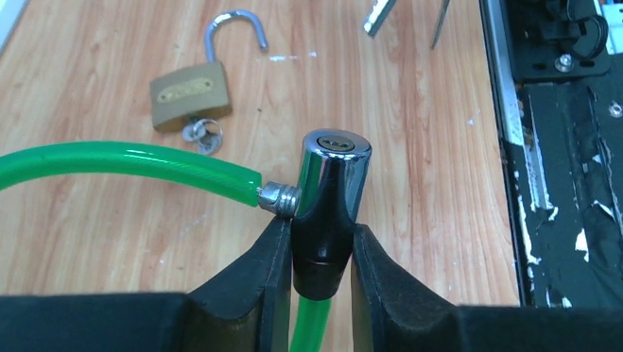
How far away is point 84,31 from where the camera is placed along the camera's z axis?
0.424 metres

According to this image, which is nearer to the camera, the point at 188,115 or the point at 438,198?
the point at 438,198

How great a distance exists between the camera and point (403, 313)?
6.8cm

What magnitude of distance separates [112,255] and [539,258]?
1.036 feet

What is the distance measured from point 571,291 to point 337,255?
0.211 m

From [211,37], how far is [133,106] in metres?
0.096

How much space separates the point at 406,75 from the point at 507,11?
0.331ft

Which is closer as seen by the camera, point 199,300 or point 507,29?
point 199,300

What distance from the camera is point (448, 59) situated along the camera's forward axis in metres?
0.338

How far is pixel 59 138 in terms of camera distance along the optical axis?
377mm

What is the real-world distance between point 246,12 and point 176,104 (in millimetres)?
116

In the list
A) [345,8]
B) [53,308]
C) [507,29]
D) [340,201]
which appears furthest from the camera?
[345,8]

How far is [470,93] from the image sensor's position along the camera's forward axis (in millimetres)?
323

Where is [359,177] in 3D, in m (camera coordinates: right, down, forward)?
(0.014, 0.001, 0.120)

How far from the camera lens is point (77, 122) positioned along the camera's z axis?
38.1 cm

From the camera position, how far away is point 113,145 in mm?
150

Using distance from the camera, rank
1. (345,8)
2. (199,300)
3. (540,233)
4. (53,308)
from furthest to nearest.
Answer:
(345,8), (540,233), (199,300), (53,308)

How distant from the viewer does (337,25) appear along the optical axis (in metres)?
0.371

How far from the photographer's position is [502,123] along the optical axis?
31.1 cm

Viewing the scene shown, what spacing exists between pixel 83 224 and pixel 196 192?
0.098 metres

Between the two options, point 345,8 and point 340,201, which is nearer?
point 340,201

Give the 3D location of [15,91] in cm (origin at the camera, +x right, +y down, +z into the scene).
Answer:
(-29.1, -8.4, 40.9)

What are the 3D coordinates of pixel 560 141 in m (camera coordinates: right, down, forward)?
(0.185, -0.026, 0.296)
